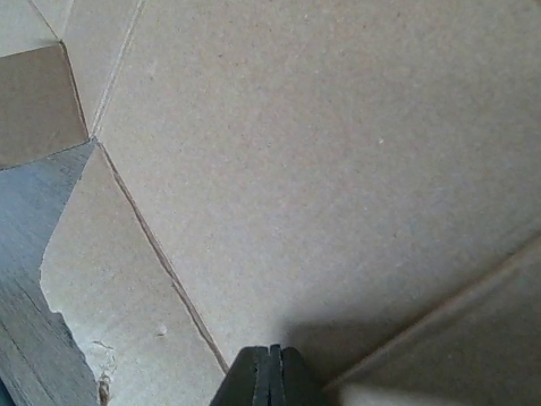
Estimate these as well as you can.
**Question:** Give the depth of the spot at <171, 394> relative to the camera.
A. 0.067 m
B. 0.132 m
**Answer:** B.

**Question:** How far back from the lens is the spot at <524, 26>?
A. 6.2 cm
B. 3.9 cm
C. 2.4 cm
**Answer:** A.

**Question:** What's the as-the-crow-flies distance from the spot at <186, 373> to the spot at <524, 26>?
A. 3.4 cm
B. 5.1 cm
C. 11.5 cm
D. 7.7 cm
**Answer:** C.

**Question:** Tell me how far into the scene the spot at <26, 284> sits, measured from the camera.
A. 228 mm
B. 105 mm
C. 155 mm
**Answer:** A.

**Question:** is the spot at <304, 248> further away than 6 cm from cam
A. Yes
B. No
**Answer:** A.

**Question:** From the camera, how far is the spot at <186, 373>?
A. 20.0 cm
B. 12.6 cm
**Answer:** B.

